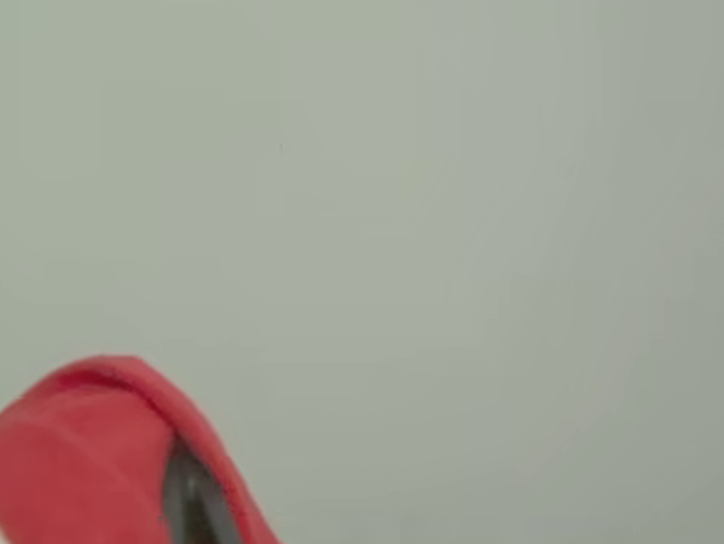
The image puts the spot at pixel (x=512, y=330) at a depth of 66cm.
Between the spot at pixel (x=231, y=131) and the spot at pixel (x=2, y=204), the distance is 16cm.
From where the picture was taken, the spot at pixel (x=90, y=293) is about 60cm away.
The spot at pixel (x=62, y=205) lies at roughly 59cm from the camera.
